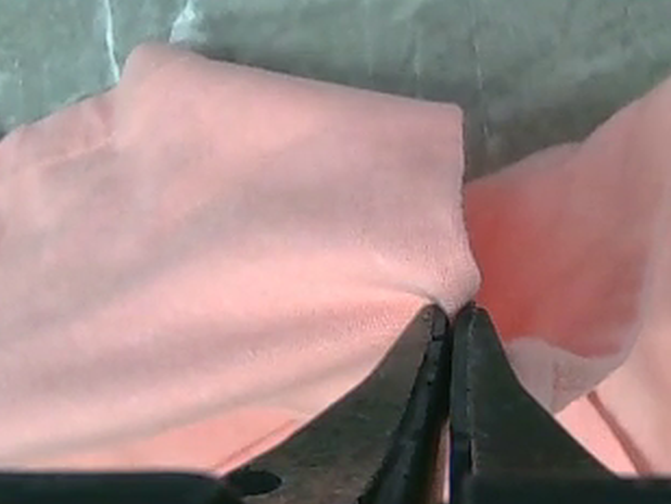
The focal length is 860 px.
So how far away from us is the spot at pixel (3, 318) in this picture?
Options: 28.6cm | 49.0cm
28.6cm
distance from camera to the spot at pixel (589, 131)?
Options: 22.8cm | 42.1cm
22.8cm
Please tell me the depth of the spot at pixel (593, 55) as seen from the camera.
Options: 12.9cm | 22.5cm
22.5cm
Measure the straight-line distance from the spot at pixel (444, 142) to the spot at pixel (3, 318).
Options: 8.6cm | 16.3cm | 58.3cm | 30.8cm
16.3cm
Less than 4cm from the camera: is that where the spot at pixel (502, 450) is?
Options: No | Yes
No
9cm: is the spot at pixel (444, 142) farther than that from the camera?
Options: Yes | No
Yes
